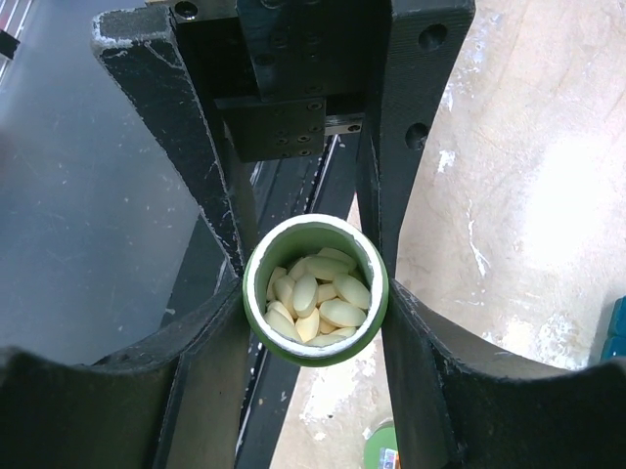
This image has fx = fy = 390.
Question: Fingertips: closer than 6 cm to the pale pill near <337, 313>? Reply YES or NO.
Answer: YES

